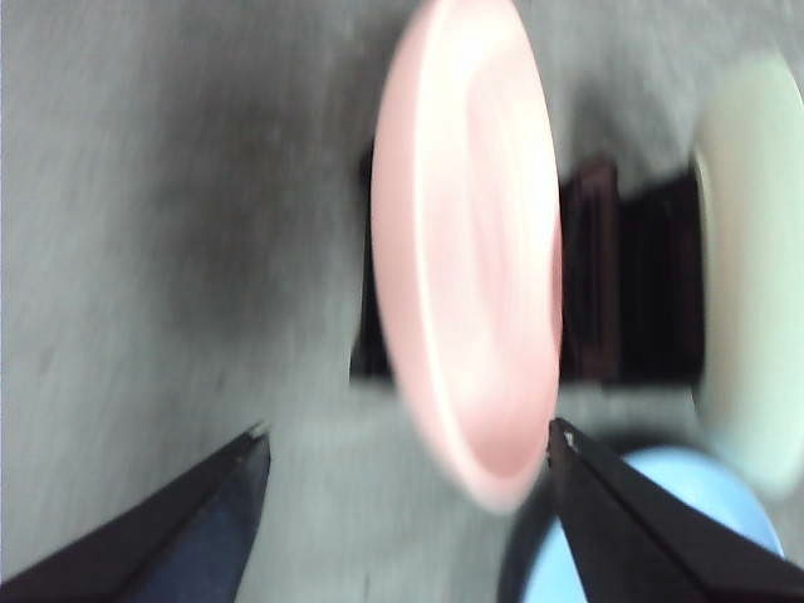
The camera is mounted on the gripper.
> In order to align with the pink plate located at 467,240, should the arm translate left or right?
Right
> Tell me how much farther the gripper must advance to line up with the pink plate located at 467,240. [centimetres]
Approximately 14.6 cm
